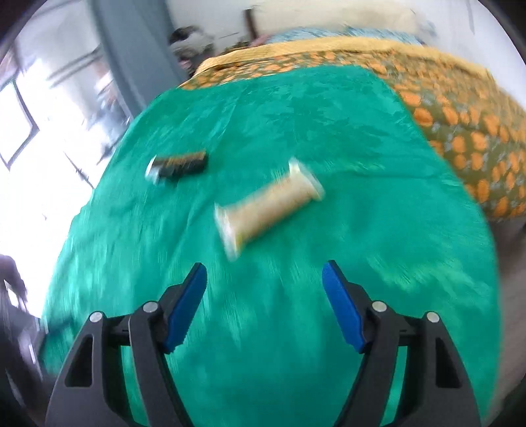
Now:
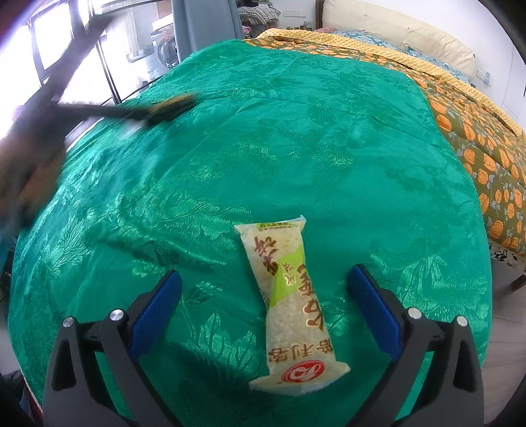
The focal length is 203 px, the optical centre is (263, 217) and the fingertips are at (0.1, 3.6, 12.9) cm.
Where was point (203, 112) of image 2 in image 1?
[153, 232]
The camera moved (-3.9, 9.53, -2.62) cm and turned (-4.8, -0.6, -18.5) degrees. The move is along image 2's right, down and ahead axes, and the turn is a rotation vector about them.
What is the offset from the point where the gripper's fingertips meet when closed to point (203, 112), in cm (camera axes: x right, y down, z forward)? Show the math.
Same point in image 1: (153, 232)
Lens distortion: too large to triangulate
Depth by eye ≈ 23.3 cm
Right of the camera ≈ -7.8 cm
Down from the camera ≈ -13.7 cm
From the fingertips = (right, down, depth) - fingertips = (-7.8, -13.7, 23.3) - (0.1, 3.6, 12.9) = (-7.9, -17.3, 10.4) cm
Would closing now pinch that exact spot? no
